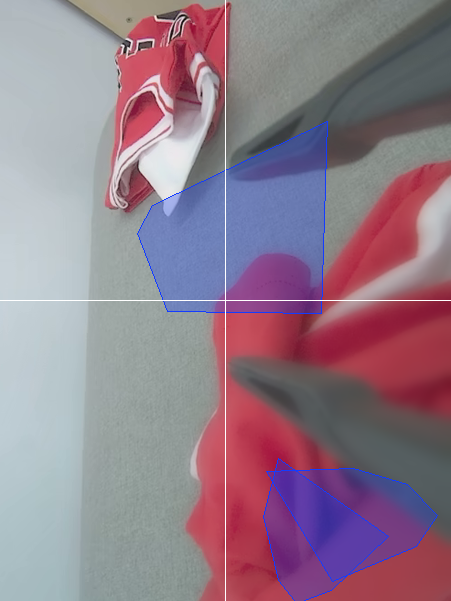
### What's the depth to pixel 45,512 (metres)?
0.46

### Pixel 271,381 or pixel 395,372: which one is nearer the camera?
pixel 271,381

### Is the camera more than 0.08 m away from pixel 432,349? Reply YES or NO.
YES.

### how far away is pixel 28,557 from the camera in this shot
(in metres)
0.43

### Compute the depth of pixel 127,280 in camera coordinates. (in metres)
0.41

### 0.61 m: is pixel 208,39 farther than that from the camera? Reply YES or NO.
NO.

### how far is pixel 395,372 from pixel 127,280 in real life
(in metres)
0.32

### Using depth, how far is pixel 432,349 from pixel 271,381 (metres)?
0.05

